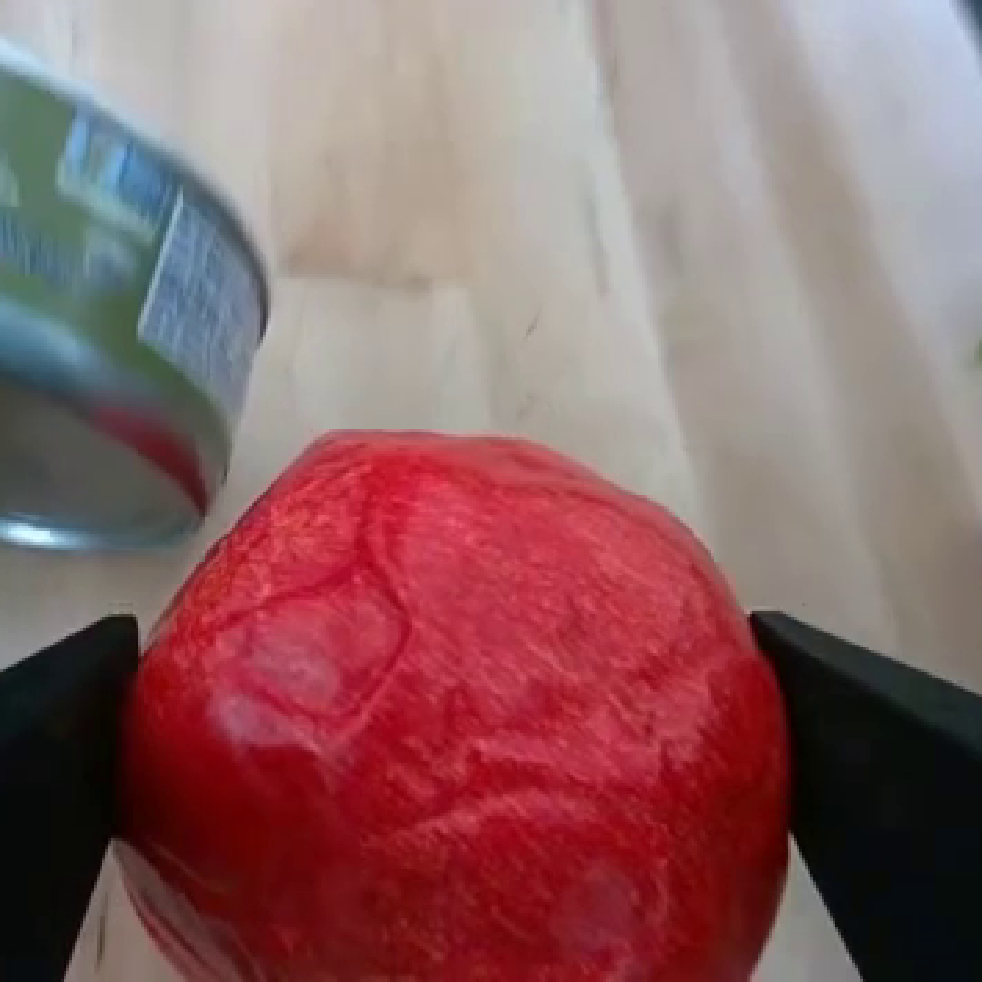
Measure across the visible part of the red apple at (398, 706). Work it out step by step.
True size ≈ 6.5 cm
Edges: (128, 706), (781, 706)
Size in pixels = 781 - 128 = 653 px
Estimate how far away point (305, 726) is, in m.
0.078
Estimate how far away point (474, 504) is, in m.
0.090
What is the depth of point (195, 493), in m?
0.124
